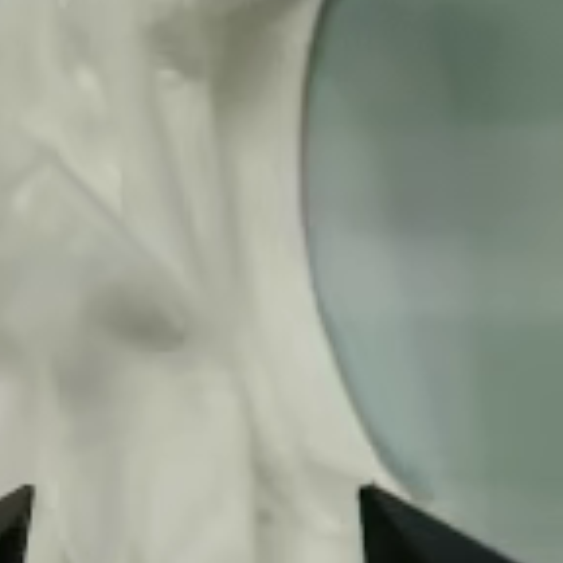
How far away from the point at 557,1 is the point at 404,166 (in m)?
0.043

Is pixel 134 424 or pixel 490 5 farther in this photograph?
pixel 134 424

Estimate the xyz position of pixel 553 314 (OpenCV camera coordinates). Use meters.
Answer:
(0.058, 0.007, 0.199)

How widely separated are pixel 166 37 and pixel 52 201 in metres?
0.055

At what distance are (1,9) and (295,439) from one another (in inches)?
5.34

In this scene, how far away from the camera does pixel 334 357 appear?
22.2cm

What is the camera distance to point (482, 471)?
0.214m

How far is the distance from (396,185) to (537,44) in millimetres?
40

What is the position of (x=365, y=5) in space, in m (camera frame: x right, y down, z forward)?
(0.018, -0.059, 0.198)

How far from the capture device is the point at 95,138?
0.761 feet

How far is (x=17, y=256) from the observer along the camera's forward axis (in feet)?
0.821

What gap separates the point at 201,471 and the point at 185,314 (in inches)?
1.77

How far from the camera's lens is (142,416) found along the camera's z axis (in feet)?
0.817

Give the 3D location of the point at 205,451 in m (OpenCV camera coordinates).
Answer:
(-0.021, 0.046, 0.241)

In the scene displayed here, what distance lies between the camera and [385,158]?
0.671 ft

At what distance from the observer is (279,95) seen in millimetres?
210

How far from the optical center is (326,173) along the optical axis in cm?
21.1

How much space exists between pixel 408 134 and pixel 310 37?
0.101 ft

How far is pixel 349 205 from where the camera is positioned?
0.210m
